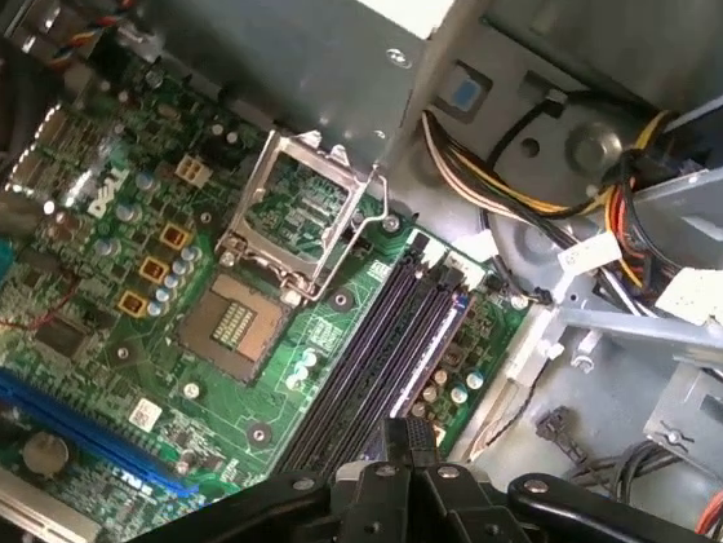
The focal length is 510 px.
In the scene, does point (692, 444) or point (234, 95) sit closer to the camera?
point (692, 444)

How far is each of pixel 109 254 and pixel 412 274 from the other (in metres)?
0.141

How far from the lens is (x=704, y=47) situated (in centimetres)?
19.0

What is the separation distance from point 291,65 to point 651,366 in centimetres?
23.0

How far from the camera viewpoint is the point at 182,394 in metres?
0.241

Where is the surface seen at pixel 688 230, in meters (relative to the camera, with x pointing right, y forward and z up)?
(0.131, 0.202, 0.016)

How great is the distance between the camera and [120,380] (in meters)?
0.240

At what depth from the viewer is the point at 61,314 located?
0.786ft

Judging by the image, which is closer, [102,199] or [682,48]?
[682,48]

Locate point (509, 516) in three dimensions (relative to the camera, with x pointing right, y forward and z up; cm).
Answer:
(2.9, 9.7, -4.7)

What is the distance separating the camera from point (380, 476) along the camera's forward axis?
117mm

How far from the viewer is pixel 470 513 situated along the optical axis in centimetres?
9.9

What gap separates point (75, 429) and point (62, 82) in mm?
149

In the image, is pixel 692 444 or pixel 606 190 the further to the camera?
pixel 606 190

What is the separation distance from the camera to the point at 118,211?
0.770ft

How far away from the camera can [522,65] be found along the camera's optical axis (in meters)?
0.258

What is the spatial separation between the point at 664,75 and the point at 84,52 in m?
0.246
